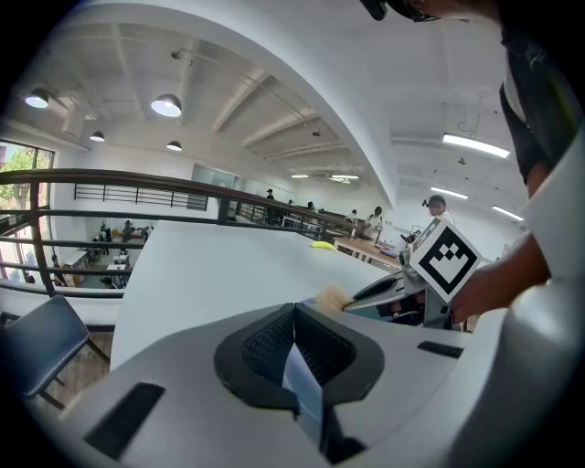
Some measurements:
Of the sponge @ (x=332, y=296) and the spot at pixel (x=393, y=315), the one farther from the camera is the sponge @ (x=332, y=296).
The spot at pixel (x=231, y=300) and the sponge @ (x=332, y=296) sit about 0.19m from each other.
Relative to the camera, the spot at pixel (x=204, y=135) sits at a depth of 4.44m.
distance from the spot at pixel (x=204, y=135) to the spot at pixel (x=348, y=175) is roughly 6.20m
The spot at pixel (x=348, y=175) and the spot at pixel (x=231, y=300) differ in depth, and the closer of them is the spot at pixel (x=231, y=300).
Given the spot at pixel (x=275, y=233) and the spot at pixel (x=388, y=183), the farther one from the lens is the spot at pixel (x=388, y=183).
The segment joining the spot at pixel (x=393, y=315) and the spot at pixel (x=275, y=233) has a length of 0.93m.
